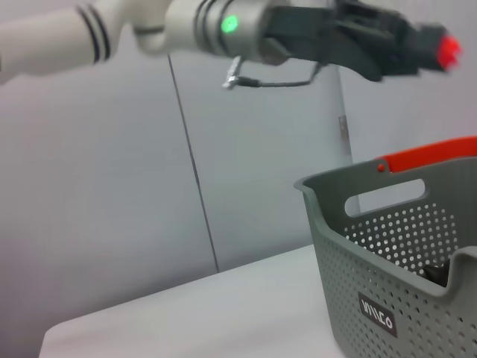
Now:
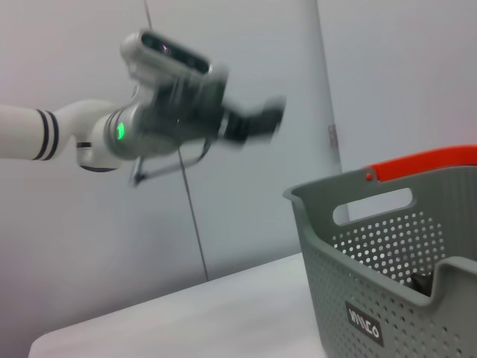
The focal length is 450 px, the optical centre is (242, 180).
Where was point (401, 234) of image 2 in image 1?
[413, 226]
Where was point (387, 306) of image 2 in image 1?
[402, 297]
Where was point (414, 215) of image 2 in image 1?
[426, 206]
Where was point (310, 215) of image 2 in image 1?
[321, 206]
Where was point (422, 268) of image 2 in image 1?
[434, 260]
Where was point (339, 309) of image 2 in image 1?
[351, 300]
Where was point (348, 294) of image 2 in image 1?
[361, 285]
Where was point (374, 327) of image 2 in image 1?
[387, 318]
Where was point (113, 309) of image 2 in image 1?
[125, 300]
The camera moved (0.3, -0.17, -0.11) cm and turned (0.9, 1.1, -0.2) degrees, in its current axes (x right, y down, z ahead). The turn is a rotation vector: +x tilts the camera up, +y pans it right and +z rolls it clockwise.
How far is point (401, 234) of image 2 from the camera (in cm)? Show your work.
Same point in image 1: (413, 226)
Lens distortion: small
Corrected for the turn = (413, 226) rotated by (-0.9, -1.1, 0.2) degrees = (403, 233)
Parallax in x = 403 − 401 = 2 px, too small to triangulate
Depth by eye ≈ 58.3 cm
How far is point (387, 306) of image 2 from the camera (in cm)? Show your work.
Same point in image 1: (402, 297)
Lens distortion: small
Corrected for the turn = (402, 297) rotated by (-0.9, -1.1, 0.2) degrees = (393, 304)
Parallax in x = 393 − 387 = 6 px, too small to triangulate
Depth by eye ≈ 33.5 cm
